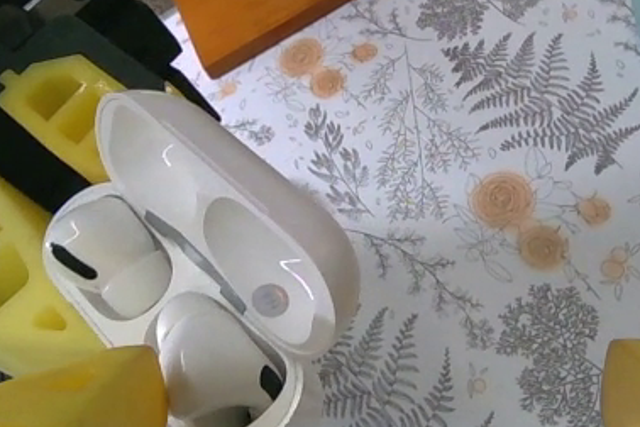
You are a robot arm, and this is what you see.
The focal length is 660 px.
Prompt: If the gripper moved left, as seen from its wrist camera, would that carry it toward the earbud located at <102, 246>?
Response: Yes.

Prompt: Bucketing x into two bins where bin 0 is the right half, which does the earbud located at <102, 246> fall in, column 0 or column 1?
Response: Column 1.

